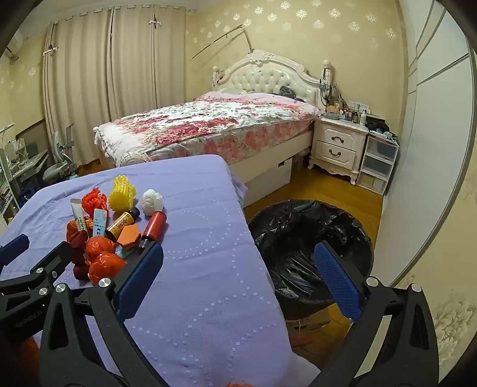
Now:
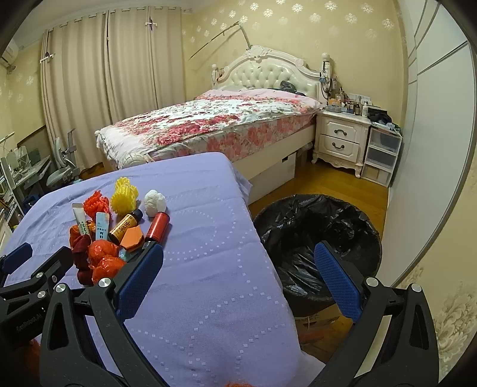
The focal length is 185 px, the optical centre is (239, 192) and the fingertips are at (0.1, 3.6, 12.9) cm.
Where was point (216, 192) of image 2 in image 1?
[213, 194]
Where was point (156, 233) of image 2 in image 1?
[152, 232]
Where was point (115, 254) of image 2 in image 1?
[112, 250]
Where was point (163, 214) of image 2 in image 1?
[160, 213]
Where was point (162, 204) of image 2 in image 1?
[160, 204]
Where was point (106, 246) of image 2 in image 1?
[103, 242]
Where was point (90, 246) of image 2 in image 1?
[88, 242]
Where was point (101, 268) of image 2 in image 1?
[98, 264]
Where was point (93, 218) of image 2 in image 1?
[90, 215]
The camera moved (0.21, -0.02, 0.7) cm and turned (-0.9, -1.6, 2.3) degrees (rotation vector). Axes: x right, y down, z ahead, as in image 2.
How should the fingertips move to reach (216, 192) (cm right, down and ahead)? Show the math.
In image 1: (213, 194)
Lens distortion: small
Without the rotation = (213, 194) rotated by (0.9, 1.6, -2.3) degrees = (218, 192)
Shift in x = 218 - 216 = 2 px, too small to triangulate
Depth by eye ≈ 32.6 cm
Right of the camera = (x - centre x) · depth / focal length = (216 - 239) · 32.6 / 185 = -4.1 cm
Down from the camera = (y - centre y) · depth / focal length = (192 - 192) · 32.6 / 185 = 0.0 cm
Offset = (right, down, depth) - fingertips = (-4.1, 0.0, 32.6) - (0.1, 3.6, 12.9) = (-4.2, -3.6, 19.7) cm
Is that point where the fingertips would close? no
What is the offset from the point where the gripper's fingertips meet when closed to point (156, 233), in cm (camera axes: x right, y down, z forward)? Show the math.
In image 1: (152, 232)
Lens distortion: too large to triangulate
Depth by eye ≈ 22.5 cm
Right of the camera ≈ -11.2 cm
Down from the camera ≈ 5.6 cm
Offset = (right, down, depth) - fingertips = (-11.2, 5.6, 22.5) - (0.1, 3.6, 12.9) = (-11.3, 2.0, 9.6) cm
Is that point where the fingertips would close? no
